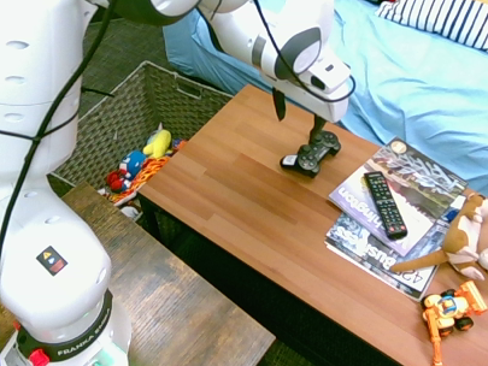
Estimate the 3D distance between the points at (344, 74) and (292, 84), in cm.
11.5
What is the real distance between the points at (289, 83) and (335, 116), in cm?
11.5
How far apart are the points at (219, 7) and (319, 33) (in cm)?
24.5
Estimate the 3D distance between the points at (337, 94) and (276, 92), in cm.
16.8
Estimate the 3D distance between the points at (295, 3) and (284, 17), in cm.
3.0
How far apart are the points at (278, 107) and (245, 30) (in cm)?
28.8
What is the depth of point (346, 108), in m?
0.889
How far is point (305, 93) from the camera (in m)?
0.907
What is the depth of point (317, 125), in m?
0.946
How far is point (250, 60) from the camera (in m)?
0.774
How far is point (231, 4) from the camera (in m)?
0.565
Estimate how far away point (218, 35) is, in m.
0.785
